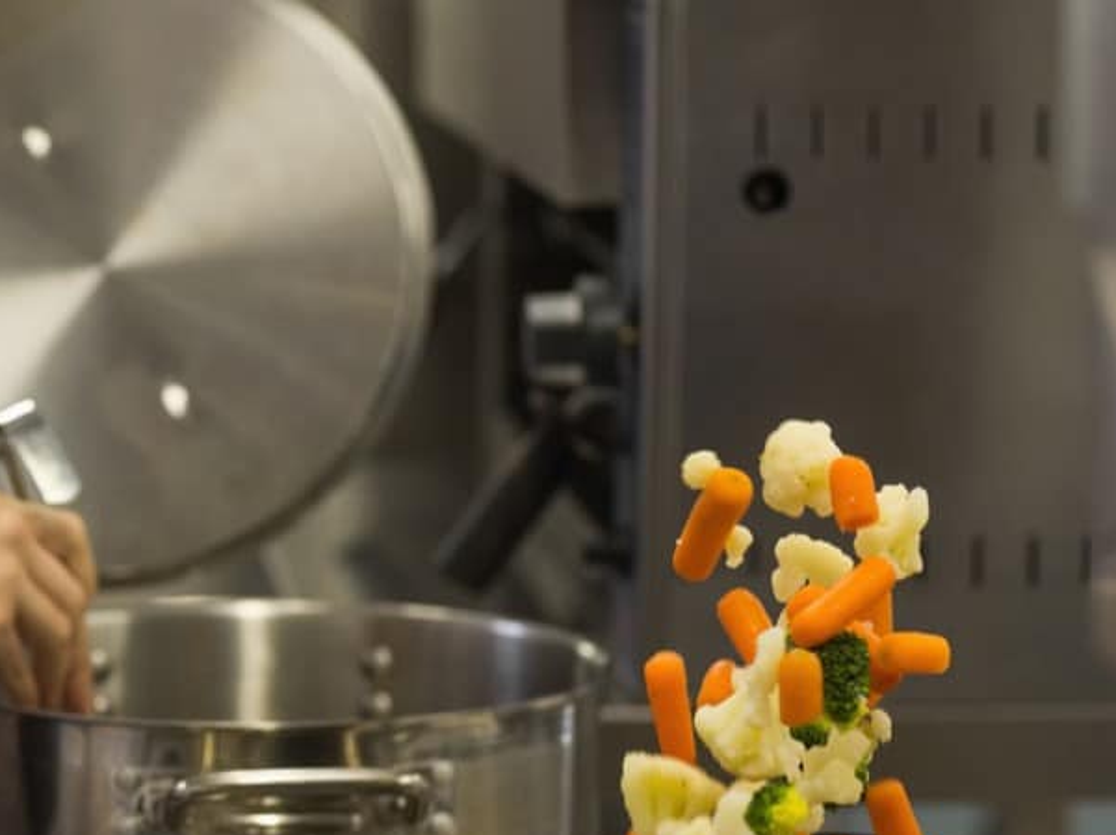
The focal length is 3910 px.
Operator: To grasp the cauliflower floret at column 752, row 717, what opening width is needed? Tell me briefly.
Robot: Somewhere near 0.04 metres.
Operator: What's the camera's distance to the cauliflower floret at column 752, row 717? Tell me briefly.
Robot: Looks like 1.35 metres.
